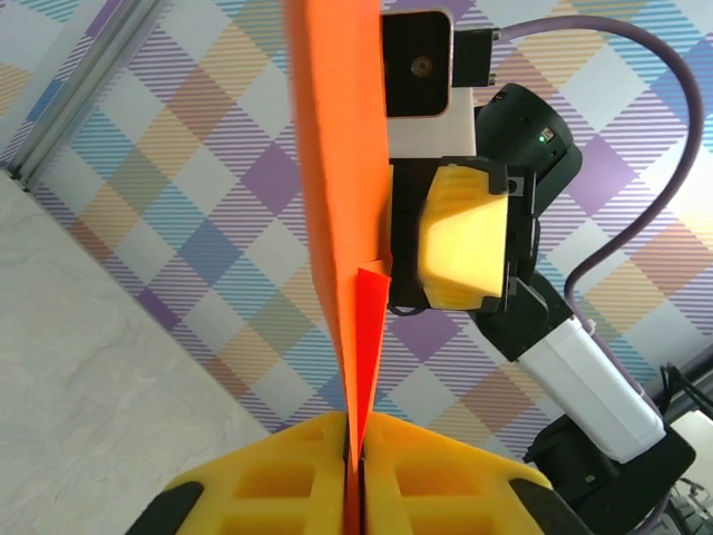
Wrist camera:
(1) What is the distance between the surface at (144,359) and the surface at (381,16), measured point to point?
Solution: About 60.2 centimetres
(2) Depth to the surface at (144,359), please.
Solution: About 63.5 centimetres
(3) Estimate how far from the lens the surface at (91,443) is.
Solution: About 48.4 centimetres
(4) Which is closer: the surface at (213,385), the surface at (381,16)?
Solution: The surface at (381,16)
